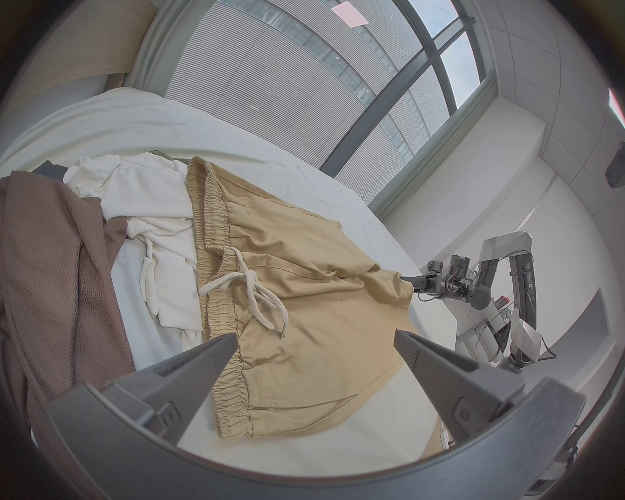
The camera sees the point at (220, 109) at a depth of 769 mm.
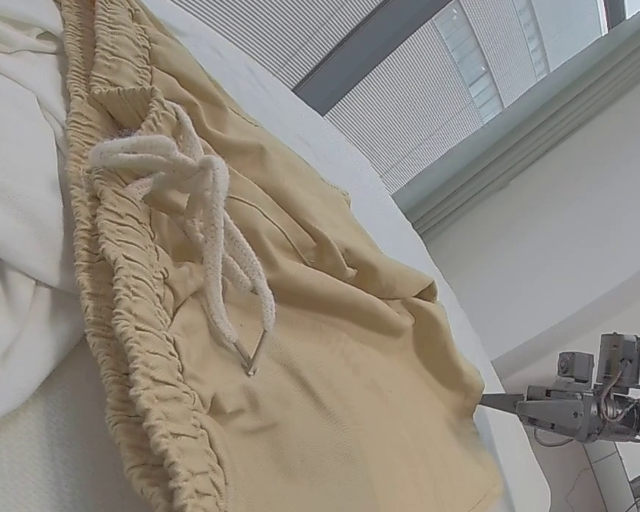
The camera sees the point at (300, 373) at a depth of 193 mm.
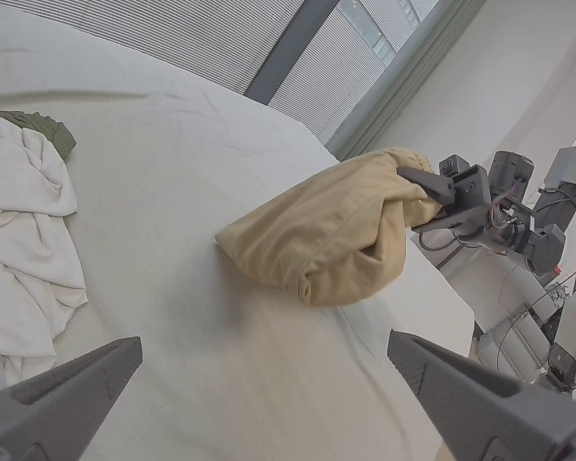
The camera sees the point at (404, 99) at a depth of 1800 mm.
